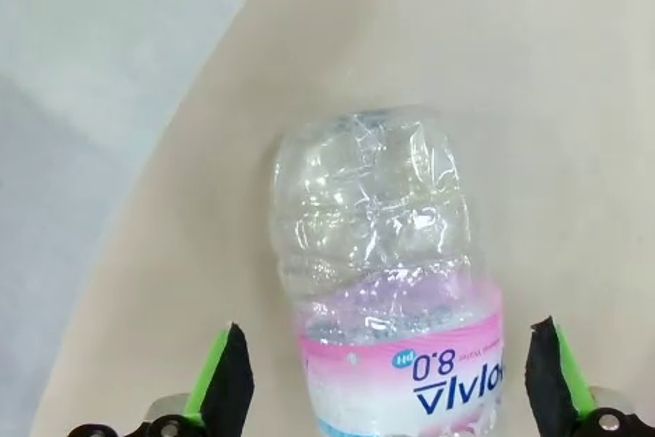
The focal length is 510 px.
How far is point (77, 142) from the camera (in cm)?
100.5
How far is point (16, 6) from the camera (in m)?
0.93
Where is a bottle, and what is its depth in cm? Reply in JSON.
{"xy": [399, 317], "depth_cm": 12.1}
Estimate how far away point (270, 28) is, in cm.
14.8
